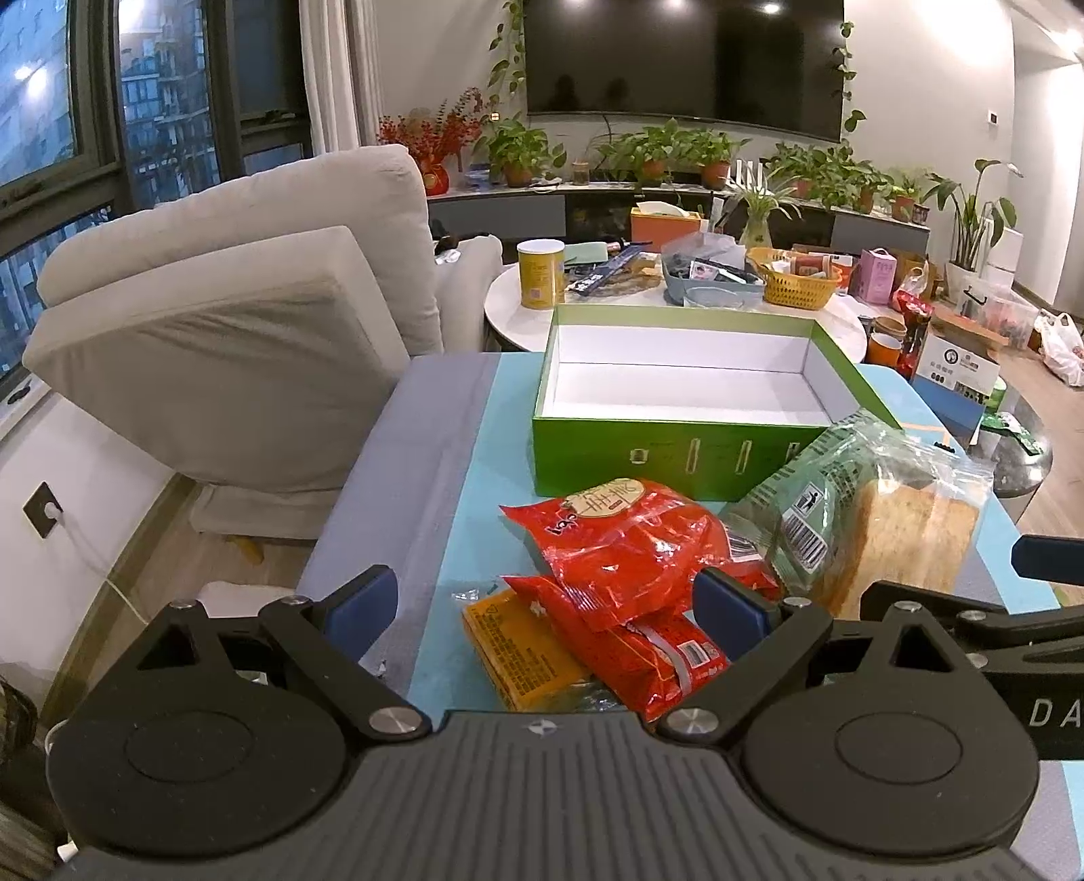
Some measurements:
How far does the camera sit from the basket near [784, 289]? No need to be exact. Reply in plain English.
The basket near [784, 289] has a depth from the camera of 846 millimeters.
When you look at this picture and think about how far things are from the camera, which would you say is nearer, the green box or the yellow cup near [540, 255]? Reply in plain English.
Between the yellow cup near [540, 255] and the green box, the nearer to the camera turns out to be the green box.
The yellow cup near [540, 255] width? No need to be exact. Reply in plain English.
The breadth of the yellow cup near [540, 255] is about 76 millimeters.
